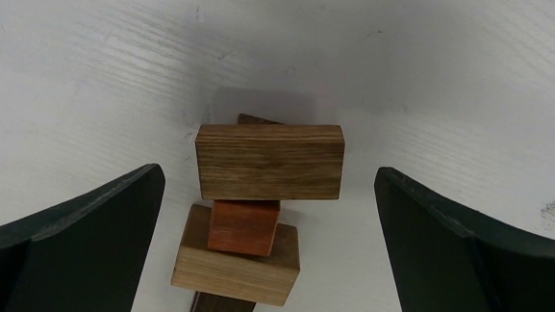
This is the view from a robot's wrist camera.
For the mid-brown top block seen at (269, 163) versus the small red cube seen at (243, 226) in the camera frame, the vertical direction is up.
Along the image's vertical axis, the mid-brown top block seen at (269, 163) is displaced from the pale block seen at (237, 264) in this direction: up.
